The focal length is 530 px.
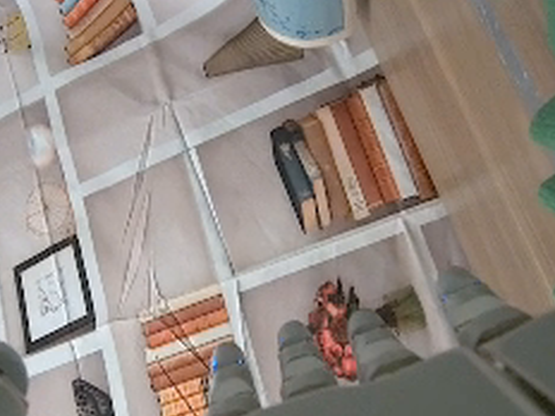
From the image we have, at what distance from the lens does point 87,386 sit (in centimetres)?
57.8

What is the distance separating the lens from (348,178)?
593 millimetres

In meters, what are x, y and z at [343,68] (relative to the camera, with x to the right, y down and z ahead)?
(0.070, -0.142, 0.628)

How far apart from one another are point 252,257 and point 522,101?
33.5cm

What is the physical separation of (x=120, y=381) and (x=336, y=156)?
333 millimetres

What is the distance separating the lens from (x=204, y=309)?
0.581 m

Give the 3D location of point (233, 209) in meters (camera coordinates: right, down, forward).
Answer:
(-0.053, 0.003, 0.606)

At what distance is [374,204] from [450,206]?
0.077 metres

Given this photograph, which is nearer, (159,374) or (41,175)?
(159,374)

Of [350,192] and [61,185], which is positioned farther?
[61,185]

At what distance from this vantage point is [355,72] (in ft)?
2.046

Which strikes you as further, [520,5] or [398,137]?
[398,137]

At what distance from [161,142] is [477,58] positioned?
396mm

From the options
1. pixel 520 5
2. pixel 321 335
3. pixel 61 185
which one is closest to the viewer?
pixel 520 5

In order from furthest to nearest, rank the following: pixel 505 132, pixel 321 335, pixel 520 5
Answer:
pixel 321 335 → pixel 505 132 → pixel 520 5

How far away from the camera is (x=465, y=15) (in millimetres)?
341

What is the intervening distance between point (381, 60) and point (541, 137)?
35.3 centimetres

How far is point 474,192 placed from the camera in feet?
1.474

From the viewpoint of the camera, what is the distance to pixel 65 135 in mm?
674

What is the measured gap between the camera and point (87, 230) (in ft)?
2.071

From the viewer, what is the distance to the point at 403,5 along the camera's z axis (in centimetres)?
45.5

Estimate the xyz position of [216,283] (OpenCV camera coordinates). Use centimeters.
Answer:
(-7.0, 7.9, 58.6)

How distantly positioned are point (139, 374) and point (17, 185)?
0.289 metres
